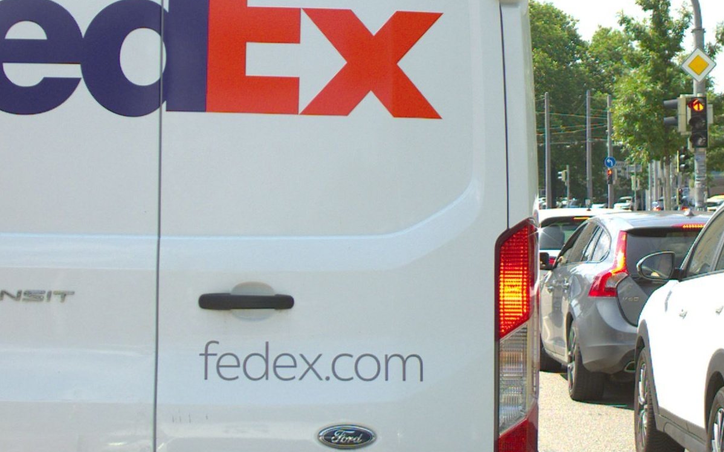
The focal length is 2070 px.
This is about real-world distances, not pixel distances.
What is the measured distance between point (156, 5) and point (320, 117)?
0.51 meters

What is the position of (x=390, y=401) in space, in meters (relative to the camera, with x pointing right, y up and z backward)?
(0.07, -0.43, -5.13)

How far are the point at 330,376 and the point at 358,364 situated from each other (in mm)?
78

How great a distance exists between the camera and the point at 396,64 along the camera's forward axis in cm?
523

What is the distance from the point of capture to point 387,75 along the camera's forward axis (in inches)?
207

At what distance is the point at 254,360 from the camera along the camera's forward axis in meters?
5.11

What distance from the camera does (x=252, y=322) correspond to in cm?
510

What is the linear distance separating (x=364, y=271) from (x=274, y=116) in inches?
17.5

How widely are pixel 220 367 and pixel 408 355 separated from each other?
18.4 inches

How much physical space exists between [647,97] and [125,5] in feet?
119

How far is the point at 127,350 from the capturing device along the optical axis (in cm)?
517

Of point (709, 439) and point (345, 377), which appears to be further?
point (709, 439)

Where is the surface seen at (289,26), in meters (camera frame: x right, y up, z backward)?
(-0.18, 0.50, -5.19)

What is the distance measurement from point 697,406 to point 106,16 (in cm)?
617

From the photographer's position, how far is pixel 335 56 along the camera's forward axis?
5.19 metres

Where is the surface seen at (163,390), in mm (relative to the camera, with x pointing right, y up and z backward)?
(-493, -405, -5126)

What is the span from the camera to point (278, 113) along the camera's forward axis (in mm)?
5223

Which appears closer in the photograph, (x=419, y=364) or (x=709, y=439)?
(x=419, y=364)

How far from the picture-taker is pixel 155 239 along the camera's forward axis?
17.3ft

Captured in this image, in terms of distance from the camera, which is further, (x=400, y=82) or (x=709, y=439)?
(x=709, y=439)

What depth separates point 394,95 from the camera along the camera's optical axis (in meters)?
5.22
